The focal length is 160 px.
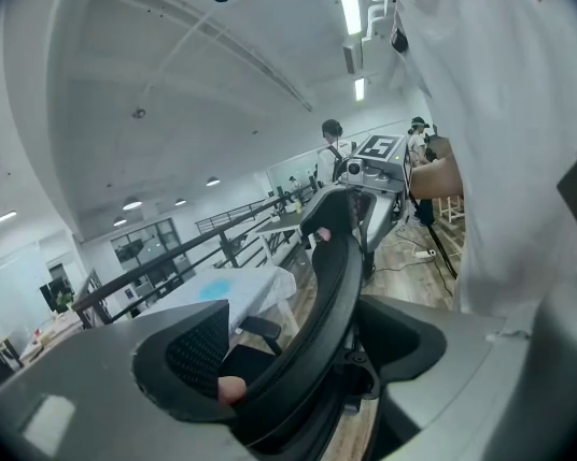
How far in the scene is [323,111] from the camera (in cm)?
415.2

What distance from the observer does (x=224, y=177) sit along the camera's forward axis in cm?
565.5

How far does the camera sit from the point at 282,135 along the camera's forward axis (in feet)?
15.831

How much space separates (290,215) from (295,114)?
395.7 centimetres

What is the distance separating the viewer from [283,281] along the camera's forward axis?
955 mm

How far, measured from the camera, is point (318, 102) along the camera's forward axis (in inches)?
151.63

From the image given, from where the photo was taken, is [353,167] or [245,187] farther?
[245,187]

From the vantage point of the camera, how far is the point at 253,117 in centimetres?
376.3

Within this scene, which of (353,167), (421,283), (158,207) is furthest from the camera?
(158,207)

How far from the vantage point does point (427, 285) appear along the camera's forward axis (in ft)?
3.844

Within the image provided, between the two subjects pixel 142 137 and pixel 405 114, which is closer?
pixel 142 137

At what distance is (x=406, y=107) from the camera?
3318 millimetres

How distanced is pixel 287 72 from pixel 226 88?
3.912 feet

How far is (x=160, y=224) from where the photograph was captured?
5.251 metres

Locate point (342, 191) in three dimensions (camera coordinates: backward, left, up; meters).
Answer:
(-0.240, -0.084, 0.059)

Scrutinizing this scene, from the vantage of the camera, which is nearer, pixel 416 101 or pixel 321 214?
pixel 321 214

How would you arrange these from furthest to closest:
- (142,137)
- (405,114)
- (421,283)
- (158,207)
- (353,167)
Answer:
(158,207) > (405,114) > (142,137) > (421,283) > (353,167)

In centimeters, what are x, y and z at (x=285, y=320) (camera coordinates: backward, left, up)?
(-103.9, 1.7, -61.2)

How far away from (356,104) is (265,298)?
545.9cm

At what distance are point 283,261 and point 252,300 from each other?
1.902m

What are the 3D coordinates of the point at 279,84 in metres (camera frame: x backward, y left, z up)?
(-2.471, 0.175, 2.865)

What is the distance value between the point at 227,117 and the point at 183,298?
4088 millimetres

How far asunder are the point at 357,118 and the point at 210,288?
5.376m
